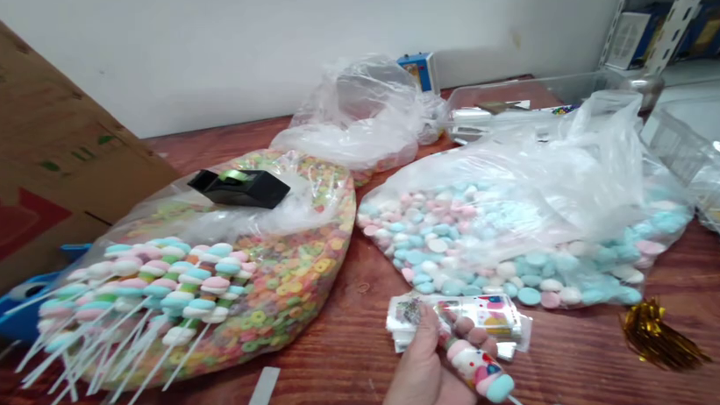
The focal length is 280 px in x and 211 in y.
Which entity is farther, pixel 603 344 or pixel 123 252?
pixel 123 252

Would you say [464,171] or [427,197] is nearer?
[464,171]

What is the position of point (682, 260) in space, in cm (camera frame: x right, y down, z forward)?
(43.2, 10.4, 29.7)

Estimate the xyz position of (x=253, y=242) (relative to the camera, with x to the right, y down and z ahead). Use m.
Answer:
(-0.159, 0.081, 0.460)

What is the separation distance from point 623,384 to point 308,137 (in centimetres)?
60.5

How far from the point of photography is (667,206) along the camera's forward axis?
319 millimetres

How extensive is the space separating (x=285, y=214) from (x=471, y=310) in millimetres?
309

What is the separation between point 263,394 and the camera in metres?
0.359

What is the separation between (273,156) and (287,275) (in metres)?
0.362

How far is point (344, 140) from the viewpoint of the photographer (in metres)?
0.481

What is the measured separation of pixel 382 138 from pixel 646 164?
0.414 meters

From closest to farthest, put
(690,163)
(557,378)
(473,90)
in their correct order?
1. (557,378)
2. (690,163)
3. (473,90)

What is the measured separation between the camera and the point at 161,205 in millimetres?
627

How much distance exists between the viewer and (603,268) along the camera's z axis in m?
0.297

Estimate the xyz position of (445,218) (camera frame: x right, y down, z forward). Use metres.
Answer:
(0.134, 0.033, 0.415)

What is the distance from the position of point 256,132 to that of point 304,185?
0.791 m

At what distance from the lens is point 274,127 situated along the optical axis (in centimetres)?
117.8

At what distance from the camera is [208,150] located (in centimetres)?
116.4

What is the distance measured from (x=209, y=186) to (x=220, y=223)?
3.58 inches

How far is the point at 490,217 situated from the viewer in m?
0.363

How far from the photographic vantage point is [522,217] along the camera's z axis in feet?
1.123

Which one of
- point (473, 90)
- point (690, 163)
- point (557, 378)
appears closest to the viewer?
point (557, 378)

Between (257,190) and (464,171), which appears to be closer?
(464,171)
